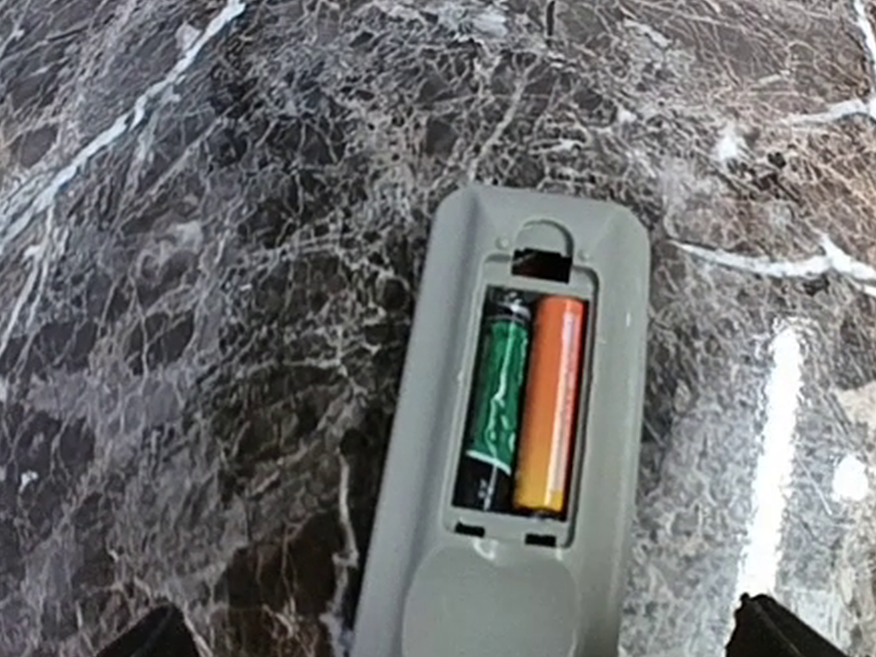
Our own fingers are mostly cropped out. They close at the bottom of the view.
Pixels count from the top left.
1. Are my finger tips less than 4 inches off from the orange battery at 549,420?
yes
